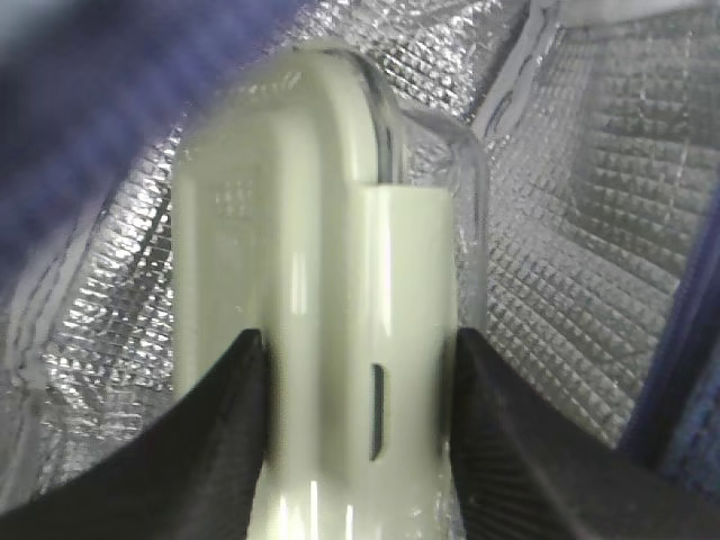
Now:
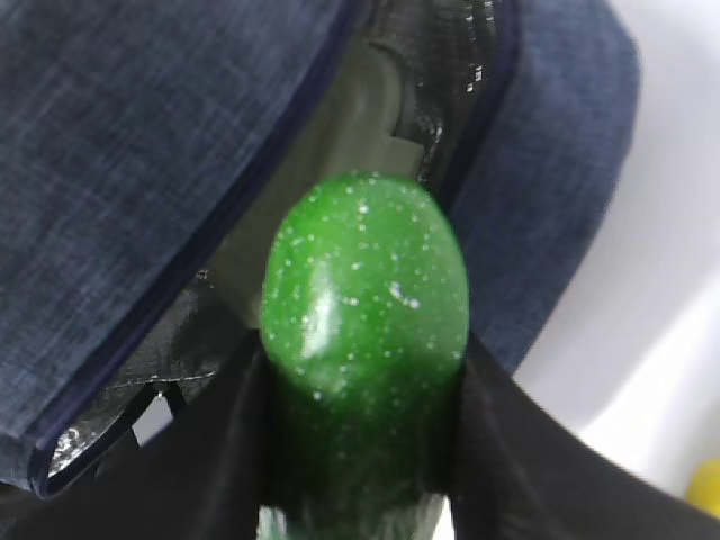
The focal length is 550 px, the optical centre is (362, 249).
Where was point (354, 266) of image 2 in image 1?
moved
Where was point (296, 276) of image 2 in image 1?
moved
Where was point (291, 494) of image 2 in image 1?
moved
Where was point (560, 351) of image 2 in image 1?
out of view
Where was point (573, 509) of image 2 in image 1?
on the gripper
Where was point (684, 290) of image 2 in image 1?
out of view
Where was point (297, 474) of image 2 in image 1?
moved
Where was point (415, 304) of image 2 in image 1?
moved
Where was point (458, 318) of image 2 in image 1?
moved
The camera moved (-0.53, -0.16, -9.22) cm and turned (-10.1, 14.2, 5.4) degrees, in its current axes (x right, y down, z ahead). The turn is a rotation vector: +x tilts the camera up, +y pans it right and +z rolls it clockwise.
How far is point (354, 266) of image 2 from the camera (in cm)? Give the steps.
In image 1: it moved, so can't triangulate
Depth by eye ≈ 9.0 cm
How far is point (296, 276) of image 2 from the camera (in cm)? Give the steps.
In image 1: it moved, so can't triangulate
Depth by eye ≈ 9.3 cm
